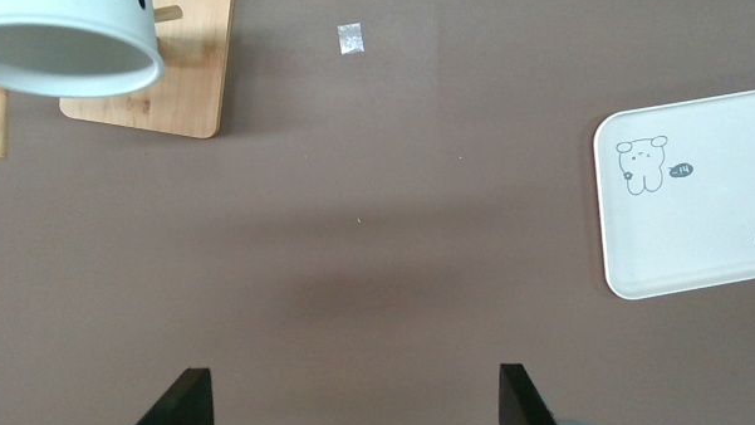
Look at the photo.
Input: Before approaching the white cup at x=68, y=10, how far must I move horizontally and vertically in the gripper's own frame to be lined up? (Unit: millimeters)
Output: left: 138, then up: 140
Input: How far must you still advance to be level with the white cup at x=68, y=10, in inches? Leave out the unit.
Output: 2.8
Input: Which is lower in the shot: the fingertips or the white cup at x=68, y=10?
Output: the fingertips
